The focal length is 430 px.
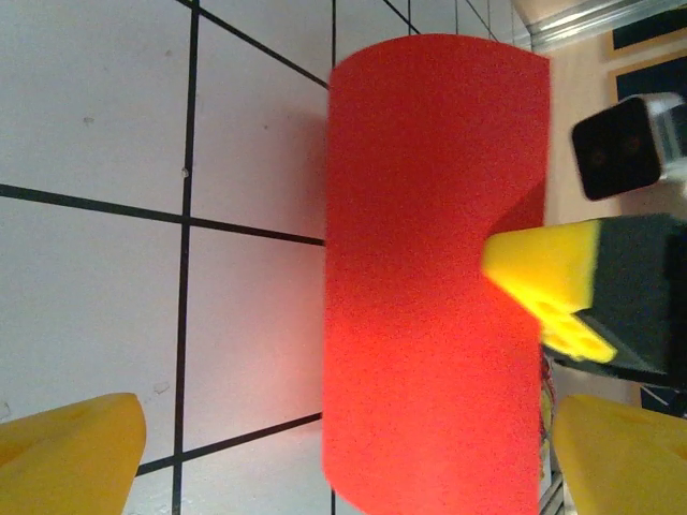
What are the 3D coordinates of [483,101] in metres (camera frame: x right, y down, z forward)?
(0.055, -0.061, 0.164)

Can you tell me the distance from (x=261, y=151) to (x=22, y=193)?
110mm

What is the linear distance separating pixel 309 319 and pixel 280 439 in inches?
2.55

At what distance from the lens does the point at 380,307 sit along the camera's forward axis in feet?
0.564

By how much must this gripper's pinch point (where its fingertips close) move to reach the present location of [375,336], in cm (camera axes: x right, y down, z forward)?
(1.2, -0.3, 7.9)

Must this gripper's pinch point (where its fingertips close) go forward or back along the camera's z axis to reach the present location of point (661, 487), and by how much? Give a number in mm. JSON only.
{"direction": "back", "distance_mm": 30}

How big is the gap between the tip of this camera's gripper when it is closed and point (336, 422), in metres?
0.100

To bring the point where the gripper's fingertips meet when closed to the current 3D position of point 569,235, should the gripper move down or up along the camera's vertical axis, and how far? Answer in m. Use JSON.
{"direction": "up", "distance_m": 0.043}

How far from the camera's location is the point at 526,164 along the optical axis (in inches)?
6.53

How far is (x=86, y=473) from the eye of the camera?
0.243 ft

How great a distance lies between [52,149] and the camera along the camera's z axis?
5.76 inches

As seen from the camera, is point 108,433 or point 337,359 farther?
point 337,359

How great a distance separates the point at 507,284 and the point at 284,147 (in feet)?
0.458

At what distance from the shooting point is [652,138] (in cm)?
18.7

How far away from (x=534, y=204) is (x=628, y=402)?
2.022ft

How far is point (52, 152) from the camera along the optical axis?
5.76 inches

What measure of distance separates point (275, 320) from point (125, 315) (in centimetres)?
7.7

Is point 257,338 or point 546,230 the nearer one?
point 546,230

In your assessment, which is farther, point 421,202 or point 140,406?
point 421,202

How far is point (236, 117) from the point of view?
8.27 inches

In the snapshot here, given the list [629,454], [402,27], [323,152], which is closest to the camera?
[629,454]

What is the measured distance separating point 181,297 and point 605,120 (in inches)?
8.45

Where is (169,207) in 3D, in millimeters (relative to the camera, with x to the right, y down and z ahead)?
(-73, -22, 179)

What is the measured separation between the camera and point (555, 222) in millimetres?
695

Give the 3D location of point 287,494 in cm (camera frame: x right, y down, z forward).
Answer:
(-2.8, 12.2, 21.9)

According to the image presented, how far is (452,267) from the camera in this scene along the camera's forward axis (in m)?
0.163

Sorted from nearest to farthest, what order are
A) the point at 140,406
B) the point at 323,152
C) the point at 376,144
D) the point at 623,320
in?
the point at 140,406 < the point at 623,320 < the point at 376,144 < the point at 323,152
